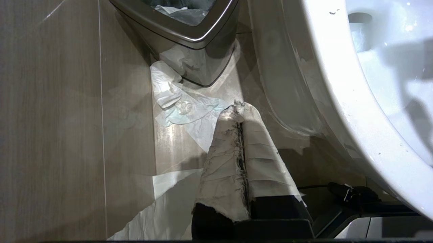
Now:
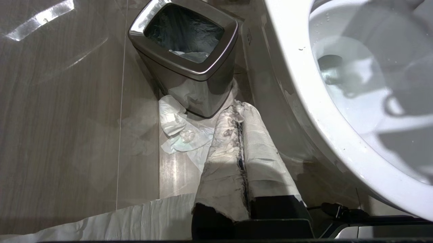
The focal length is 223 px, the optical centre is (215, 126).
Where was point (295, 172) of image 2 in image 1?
[300, 146]
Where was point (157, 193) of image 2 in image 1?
[154, 168]
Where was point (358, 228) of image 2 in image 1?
[370, 219]
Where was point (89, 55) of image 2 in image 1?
[45, 19]
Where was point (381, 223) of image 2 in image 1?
[395, 214]
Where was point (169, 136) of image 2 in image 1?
[163, 108]
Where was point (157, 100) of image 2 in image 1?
[147, 66]
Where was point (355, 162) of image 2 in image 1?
[390, 169]
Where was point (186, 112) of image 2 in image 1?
[181, 80]
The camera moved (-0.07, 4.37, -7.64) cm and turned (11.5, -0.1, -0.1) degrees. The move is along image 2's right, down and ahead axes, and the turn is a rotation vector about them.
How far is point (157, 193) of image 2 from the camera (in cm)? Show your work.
Same point in image 1: (154, 168)
Lens distortion: small
Corrected for the turn = (154, 168) rotated by (-11.5, 0.1, 0.1) degrees = (151, 217)
Shift in y = 217 - 193 = 24 px
Pixels from centre = 217 - 126 = 91 px
Depth = (focal length * move down - pixels from centre * move ahead) / shift = (223 * 4.37 - 91 * (-7.64)) / 24 = (974.51 - (-695.24)) / 24 = 1669.75 / 24 = 69.6 cm
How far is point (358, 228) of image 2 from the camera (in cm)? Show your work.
Same point in image 1: (370, 219)
Lens distortion: small
Corrected for the turn = (370, 219) rotated by (-11.5, 0.1, 0.1) degrees = (388, 278)
Shift in y = 278 - 228 = 50 px
Pixels from centre = 278 - 126 = 152 px
Depth = (focal length * move down - pixels from centre * move ahead) / shift = (223 * 4.37 - 152 * (-7.64)) / 50 = (974.51 - (-1161.28)) / 50 = 2135.79 / 50 = 42.7 cm
